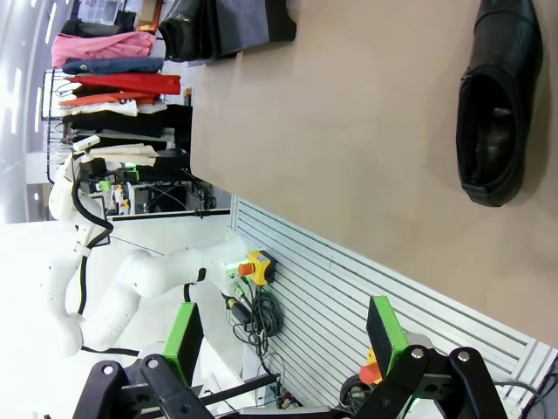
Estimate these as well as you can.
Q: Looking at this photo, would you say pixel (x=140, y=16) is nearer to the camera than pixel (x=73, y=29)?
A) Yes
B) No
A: B
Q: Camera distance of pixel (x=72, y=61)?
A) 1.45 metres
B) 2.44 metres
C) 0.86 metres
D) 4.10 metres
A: A
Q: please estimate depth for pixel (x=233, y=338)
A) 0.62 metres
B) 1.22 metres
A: B
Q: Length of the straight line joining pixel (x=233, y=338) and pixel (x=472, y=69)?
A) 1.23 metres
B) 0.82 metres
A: A
